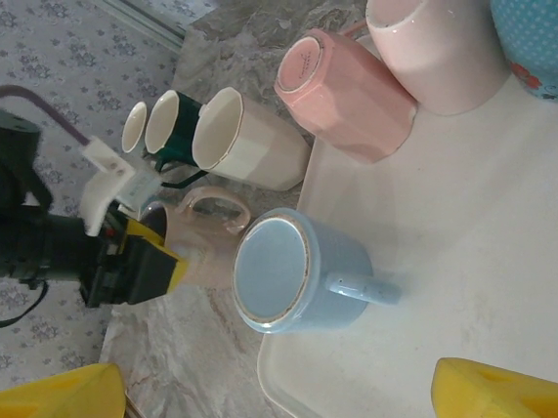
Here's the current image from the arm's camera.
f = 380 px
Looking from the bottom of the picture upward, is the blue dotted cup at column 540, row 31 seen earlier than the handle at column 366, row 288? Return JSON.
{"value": "no"}
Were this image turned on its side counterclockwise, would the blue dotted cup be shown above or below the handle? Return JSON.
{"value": "above"}
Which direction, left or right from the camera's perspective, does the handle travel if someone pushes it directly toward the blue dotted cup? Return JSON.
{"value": "right"}
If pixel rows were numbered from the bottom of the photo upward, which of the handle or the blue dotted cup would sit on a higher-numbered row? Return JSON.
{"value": "the blue dotted cup"}
